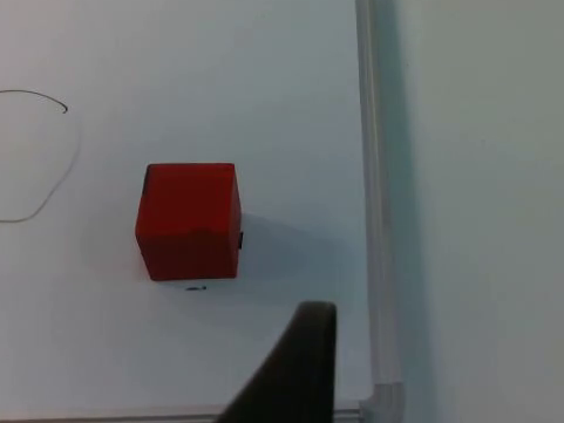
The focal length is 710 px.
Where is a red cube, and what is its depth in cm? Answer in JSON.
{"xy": [188, 220], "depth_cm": 38.6}
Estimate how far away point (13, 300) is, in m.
0.41
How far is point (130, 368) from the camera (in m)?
0.38
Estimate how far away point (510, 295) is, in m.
0.42
